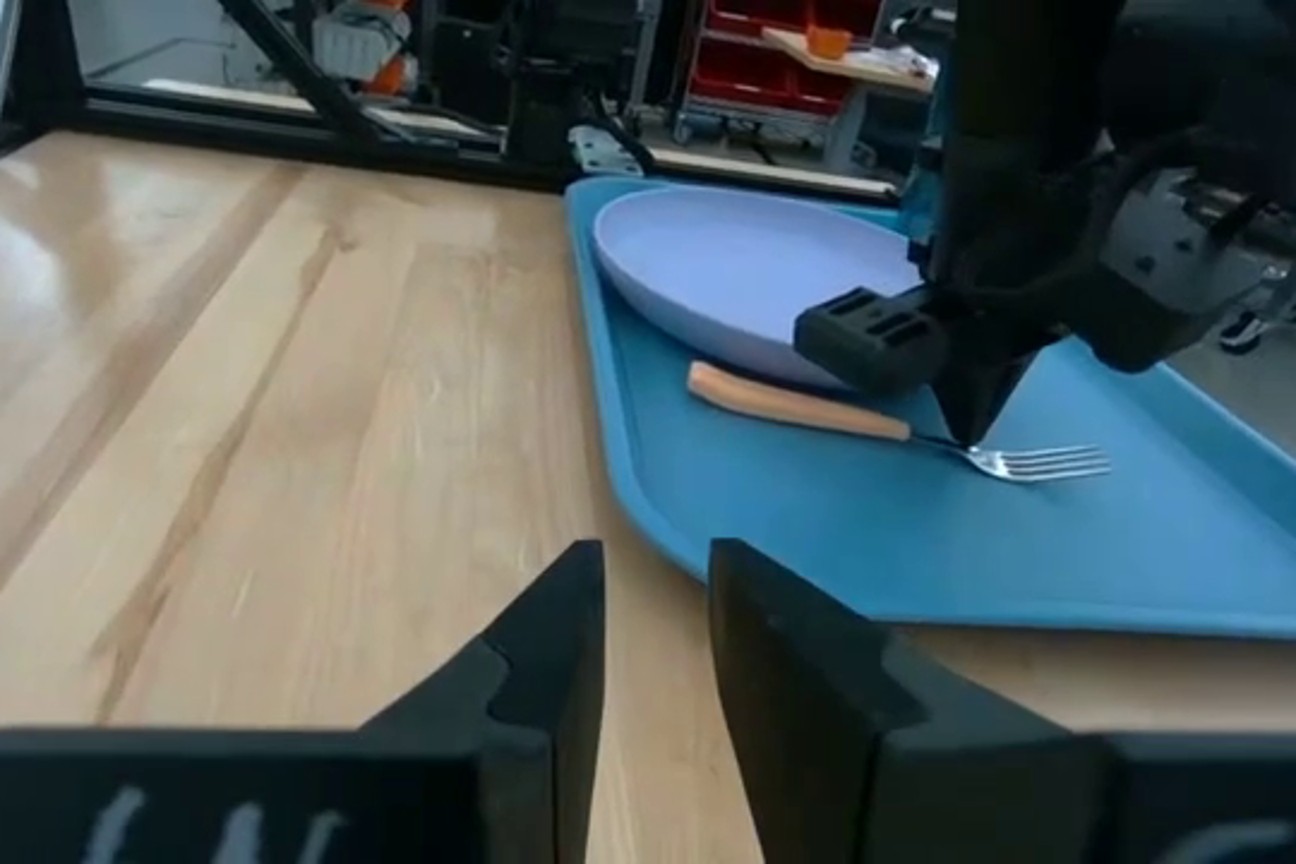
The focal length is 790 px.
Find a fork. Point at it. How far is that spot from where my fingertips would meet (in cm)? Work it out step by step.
Where the fingertips would meet: at (650, 571), depth: about 10.9 cm
Fork: at (757, 399), depth: about 36.2 cm
Ahead = object depth - fingertip depth = 36.2 - 10.9 = 25.3 cm
Right of the fingertips: about 7.4 cm
Down from the fingertips: about -3.6 cm
Distance = sqrt(ahead^2 + right^2 + down^2) = sqrt(25.3^2 + 7.4^2 + (-3.6)^2) = 26.6 cm
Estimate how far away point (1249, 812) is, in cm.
3.6
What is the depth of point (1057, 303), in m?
0.28
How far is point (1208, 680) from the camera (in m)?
0.28
